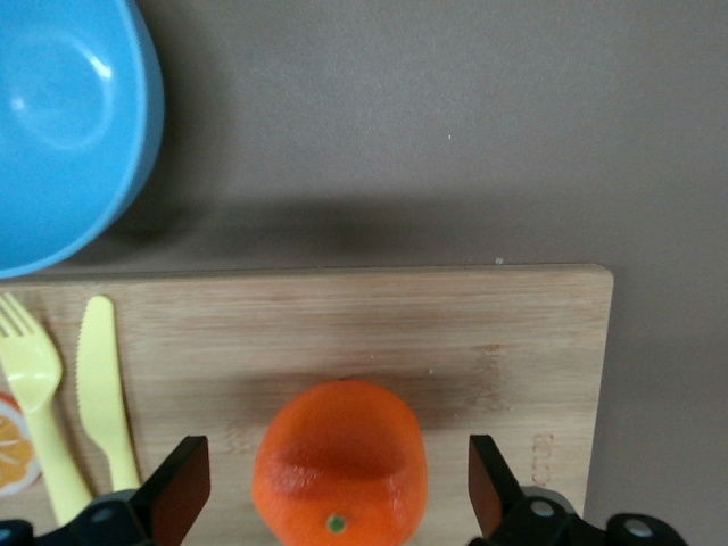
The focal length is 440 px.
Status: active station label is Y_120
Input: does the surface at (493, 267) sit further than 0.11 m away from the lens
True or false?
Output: True
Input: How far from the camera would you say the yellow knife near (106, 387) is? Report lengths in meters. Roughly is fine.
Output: 0.21 m
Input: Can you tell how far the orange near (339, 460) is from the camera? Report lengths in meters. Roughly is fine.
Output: 0.17 m
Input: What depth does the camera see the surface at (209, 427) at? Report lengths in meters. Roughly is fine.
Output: 0.22 m
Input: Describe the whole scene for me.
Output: A wooden board lies on a plain grey surface, with a whole orange, a pale yellow fork and knife, and part of a citrus slice on it. A blue round dish sits beyond the board at the upper left. Two dark gripper fingers reach in from the bottom edge, one on either side of the whole orange.
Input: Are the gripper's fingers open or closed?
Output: Open
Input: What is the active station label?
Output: The active station label is Y_120.
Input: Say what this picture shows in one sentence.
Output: A gripper is positioned around an orange on a wooden board, with yellow cutlery and a blue dish nearby.
